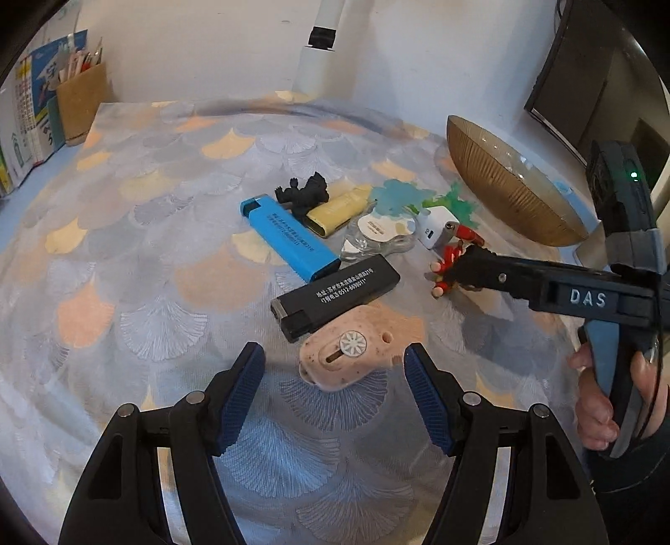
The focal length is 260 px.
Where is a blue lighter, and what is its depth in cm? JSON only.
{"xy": [308, 256], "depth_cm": 15.3}
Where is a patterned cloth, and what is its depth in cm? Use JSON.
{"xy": [138, 281], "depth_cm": 12.5}
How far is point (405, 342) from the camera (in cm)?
14.6
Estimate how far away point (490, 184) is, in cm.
22.4
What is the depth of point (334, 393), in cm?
11.9
